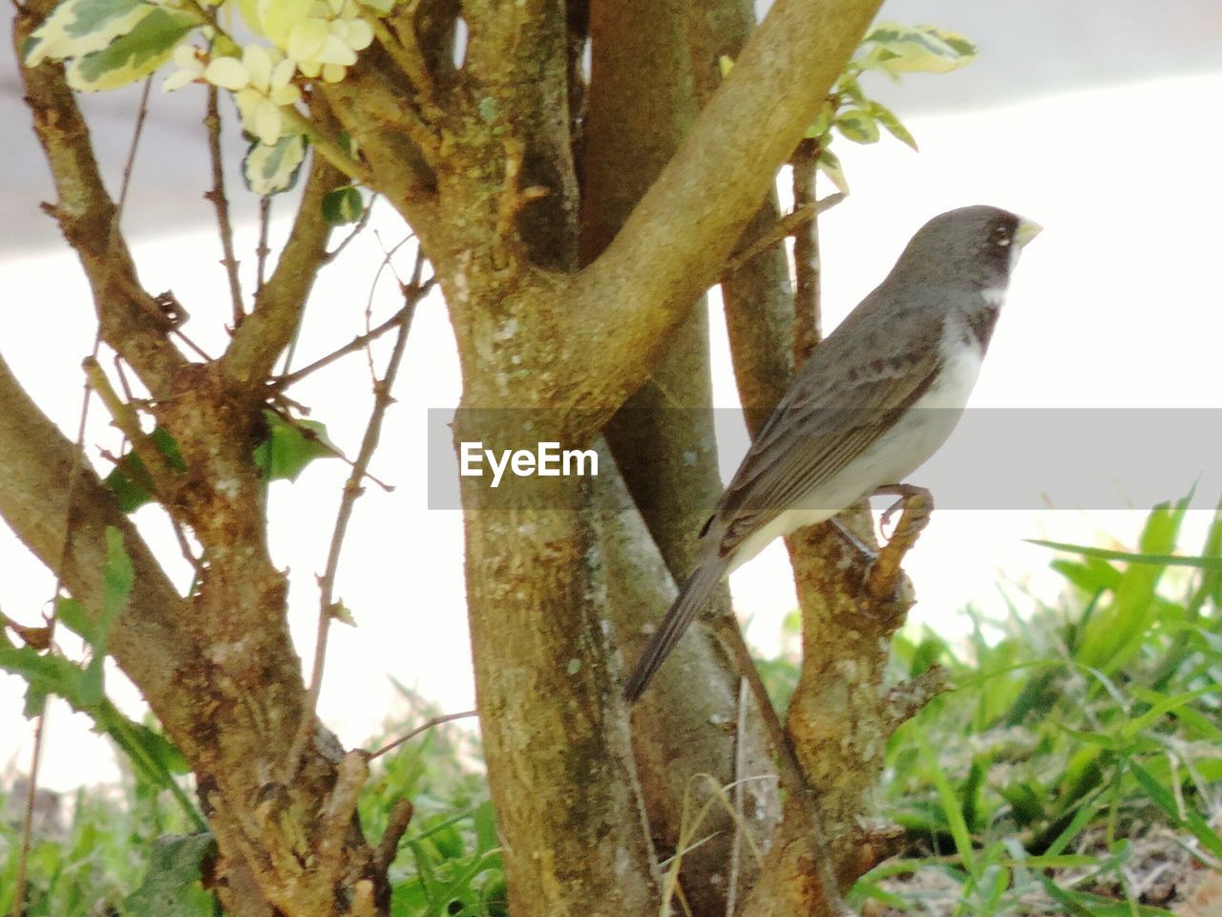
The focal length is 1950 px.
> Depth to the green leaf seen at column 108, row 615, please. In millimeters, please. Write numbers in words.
Three hundred fourteen millimetres.
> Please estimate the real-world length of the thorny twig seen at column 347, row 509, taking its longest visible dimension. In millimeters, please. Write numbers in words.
Ninety millimetres.
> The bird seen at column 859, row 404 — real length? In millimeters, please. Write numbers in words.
One hundred nineteen millimetres.
